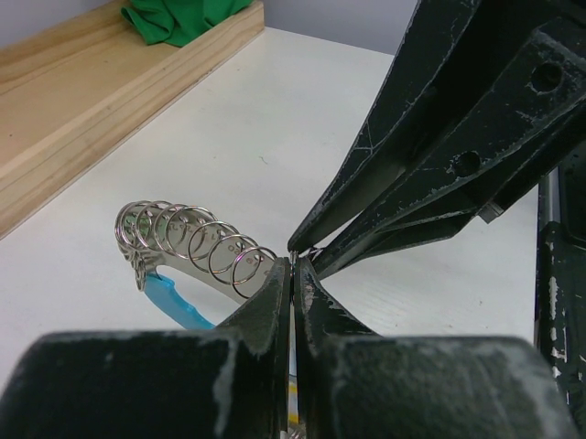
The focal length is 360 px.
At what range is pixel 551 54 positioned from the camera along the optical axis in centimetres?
9.3

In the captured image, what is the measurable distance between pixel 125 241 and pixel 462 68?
162 mm

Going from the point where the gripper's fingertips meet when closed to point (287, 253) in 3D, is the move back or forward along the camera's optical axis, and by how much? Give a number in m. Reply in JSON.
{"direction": "forward", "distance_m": 0.188}

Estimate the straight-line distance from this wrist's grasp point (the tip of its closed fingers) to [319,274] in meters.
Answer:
0.013

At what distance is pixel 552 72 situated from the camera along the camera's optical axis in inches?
3.74

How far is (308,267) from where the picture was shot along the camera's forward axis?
12.8cm

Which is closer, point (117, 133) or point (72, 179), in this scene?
point (72, 179)

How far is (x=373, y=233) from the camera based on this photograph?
142 millimetres

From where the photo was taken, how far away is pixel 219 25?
21.95 inches

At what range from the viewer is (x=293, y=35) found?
67.2 cm

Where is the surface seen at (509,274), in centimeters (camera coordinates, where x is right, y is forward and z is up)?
(19.7, 33.1, -5.2)

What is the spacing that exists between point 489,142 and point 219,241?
0.108m

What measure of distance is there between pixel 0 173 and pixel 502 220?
489mm

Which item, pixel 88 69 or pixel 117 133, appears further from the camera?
pixel 88 69

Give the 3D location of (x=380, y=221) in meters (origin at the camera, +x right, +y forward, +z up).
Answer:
(0.031, 0.137, -0.001)

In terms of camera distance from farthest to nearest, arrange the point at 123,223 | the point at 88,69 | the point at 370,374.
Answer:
the point at 88,69 → the point at 123,223 → the point at 370,374

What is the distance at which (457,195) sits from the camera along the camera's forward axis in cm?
14.9

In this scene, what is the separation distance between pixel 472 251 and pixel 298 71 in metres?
0.392

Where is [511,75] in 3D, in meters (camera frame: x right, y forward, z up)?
(0.062, 0.102, 0.042)

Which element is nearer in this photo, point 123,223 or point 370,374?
point 370,374

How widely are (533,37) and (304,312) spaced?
0.095m

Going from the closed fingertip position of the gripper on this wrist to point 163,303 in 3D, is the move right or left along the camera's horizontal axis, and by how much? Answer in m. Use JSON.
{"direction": "left", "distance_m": 0.076}

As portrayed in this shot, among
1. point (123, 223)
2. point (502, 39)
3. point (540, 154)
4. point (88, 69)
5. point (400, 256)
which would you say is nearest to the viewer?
point (502, 39)

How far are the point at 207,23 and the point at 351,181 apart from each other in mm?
572

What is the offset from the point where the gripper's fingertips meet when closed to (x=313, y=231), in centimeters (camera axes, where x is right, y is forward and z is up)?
(0.9, 0.2, 1.4)

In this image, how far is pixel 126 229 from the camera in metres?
0.173

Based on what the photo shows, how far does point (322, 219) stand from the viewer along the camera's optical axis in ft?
0.489
